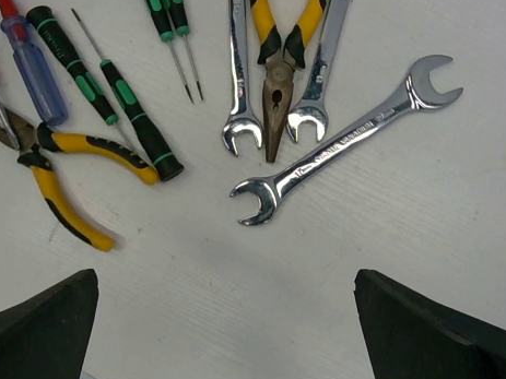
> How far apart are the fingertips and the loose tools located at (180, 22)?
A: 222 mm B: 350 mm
A
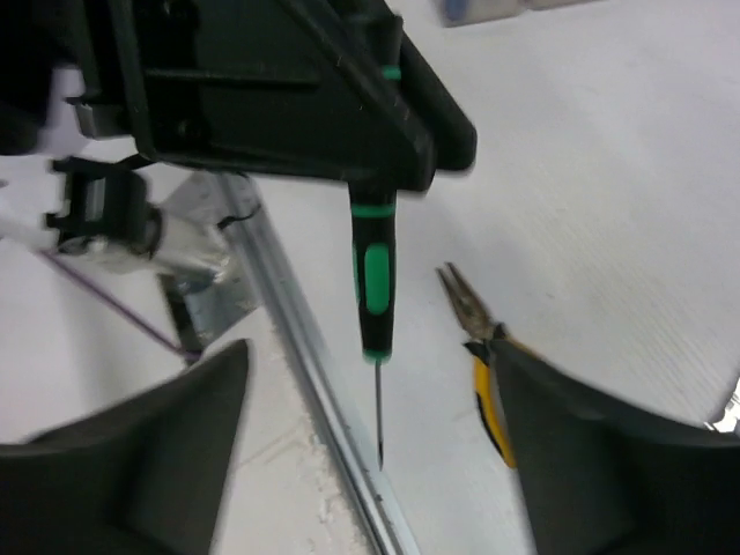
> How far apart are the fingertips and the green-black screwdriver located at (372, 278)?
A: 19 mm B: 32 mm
B
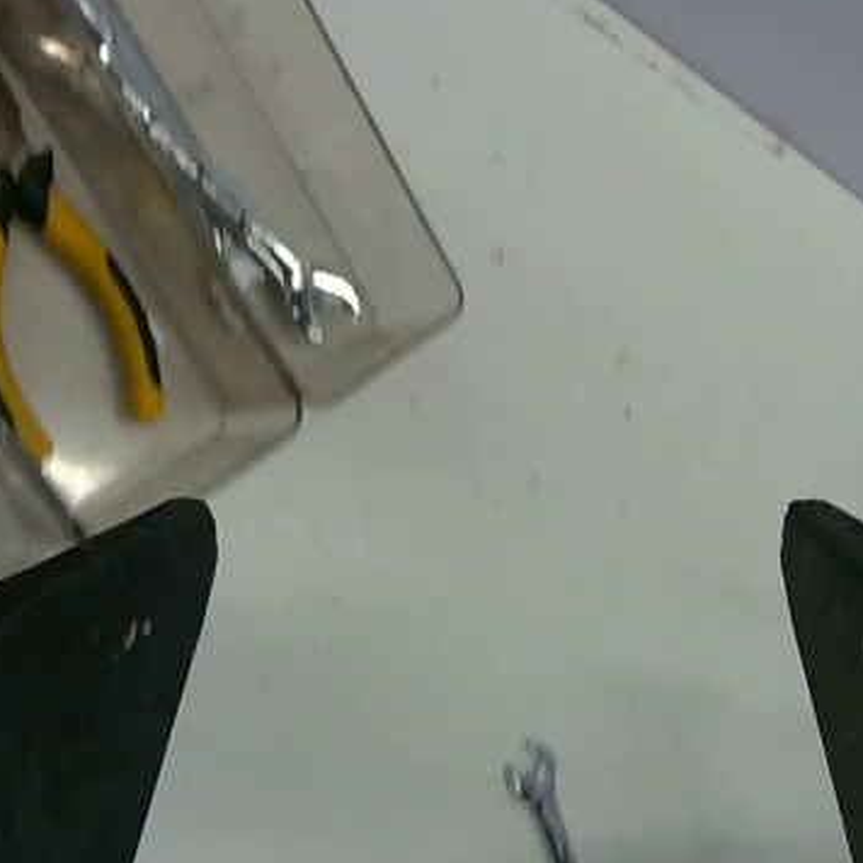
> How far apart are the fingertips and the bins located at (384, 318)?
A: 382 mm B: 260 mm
B
